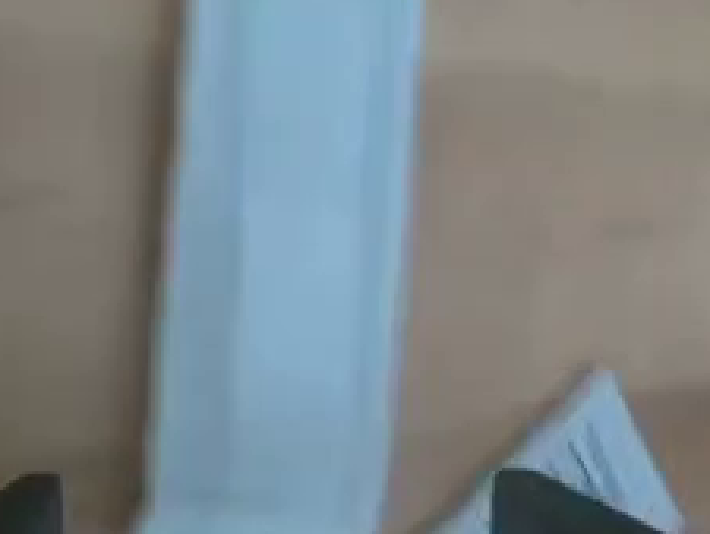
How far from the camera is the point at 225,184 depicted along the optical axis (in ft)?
0.387

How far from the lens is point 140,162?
0.112 meters

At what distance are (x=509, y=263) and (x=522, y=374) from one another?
0.052ft

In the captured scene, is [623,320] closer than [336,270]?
No

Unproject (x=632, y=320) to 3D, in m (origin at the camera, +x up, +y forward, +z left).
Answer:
(-0.008, 0.161, -0.041)

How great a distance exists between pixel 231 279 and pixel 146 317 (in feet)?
0.038

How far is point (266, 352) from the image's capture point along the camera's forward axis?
0.123 m

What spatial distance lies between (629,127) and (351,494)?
0.068m

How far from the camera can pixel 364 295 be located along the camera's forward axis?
5.15 inches

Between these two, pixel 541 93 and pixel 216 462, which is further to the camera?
pixel 541 93

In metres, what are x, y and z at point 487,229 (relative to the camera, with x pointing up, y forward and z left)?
(0.005, 0.143, -0.017)

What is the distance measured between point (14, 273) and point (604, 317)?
90mm

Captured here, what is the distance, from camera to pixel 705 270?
0.170 meters

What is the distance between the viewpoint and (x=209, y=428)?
0.119 metres

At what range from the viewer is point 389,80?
132 millimetres

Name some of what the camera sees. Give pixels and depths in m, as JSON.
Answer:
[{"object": "long white strip packet", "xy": [279, 301], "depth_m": 0.123}]

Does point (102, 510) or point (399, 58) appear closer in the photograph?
point (102, 510)

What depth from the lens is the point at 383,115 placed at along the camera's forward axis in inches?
5.17
